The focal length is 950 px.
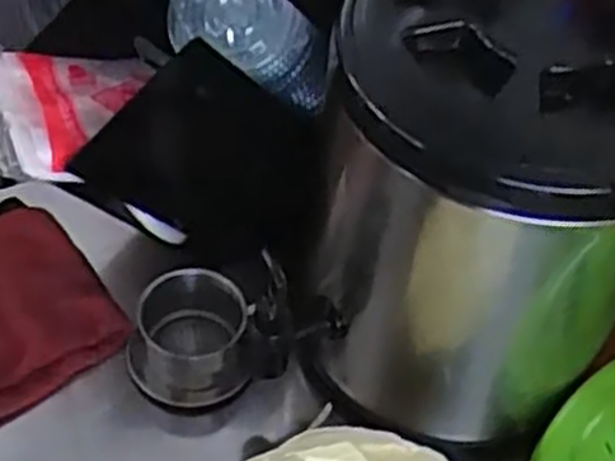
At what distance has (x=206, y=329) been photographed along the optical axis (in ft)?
2.282

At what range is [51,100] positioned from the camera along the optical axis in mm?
600

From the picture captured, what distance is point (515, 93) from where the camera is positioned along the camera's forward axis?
1.582 ft

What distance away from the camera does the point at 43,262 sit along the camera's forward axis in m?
0.722

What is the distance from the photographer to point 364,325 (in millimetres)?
631

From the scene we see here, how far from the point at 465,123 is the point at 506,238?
0.273 feet

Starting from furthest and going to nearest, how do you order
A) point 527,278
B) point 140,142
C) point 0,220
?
point 0,220, point 140,142, point 527,278

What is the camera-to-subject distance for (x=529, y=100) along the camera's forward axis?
0.486 m

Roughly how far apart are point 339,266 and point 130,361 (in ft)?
0.546

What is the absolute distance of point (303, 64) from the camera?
2.076ft

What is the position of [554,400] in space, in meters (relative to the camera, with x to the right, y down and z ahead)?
(0.162, 0.112, 0.628)

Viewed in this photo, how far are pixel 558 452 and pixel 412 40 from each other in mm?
282

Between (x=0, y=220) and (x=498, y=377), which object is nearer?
(x=498, y=377)

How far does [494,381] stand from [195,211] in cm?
24.4

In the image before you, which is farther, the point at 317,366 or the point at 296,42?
the point at 317,366

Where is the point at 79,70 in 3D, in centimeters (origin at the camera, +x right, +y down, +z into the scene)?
(-15.8, -11.1, 65.7)

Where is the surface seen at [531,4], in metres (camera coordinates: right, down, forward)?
(0.141, -0.142, 0.610)

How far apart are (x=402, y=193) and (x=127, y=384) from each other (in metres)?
0.260

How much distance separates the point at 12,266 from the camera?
28.27 inches

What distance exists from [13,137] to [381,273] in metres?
0.248

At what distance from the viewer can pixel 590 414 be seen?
0.613 m

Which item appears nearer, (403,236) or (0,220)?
(403,236)

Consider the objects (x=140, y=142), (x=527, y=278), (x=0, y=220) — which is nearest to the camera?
(x=527, y=278)
